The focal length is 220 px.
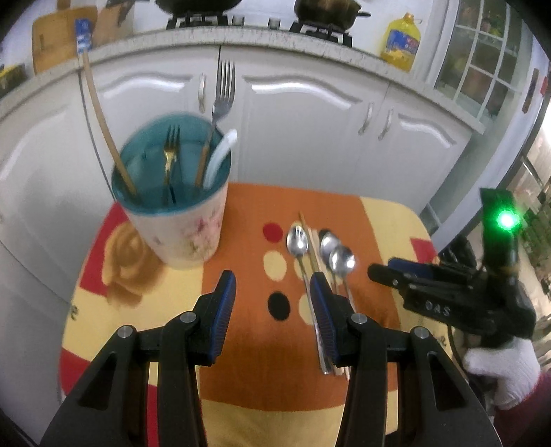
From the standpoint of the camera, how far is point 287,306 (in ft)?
0.780

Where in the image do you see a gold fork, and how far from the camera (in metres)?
[171,151], 0.219 metres

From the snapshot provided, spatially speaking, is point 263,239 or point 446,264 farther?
point 263,239

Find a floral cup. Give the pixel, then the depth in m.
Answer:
[176, 228], 0.174 m

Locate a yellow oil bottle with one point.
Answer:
(402,42)

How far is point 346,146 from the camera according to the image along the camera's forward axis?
1.982 ft

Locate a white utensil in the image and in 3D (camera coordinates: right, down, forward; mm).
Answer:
(222, 151), at (-49, -67, 191)

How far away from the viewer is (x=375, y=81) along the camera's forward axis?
440 millimetres

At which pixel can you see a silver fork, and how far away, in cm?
(222, 91), 19.0 cm

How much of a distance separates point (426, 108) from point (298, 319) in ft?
2.257

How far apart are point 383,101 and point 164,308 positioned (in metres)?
0.672

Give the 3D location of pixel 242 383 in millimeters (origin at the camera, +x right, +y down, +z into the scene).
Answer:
(-32, 161, 172)

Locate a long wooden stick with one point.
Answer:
[99,112]

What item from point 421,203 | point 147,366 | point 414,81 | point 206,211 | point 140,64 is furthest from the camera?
point 421,203

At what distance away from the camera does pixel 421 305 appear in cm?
12.3

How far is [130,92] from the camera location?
16.56 inches

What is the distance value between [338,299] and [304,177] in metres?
0.635

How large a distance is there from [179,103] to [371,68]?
0.508 meters

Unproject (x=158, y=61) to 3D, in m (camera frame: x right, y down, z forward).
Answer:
(-0.292, -0.412, 0.372)

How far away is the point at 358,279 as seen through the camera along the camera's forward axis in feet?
0.907

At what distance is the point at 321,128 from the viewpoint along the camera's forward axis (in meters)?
0.561

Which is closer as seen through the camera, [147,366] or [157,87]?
[147,366]

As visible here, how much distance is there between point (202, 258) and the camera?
0.245 meters
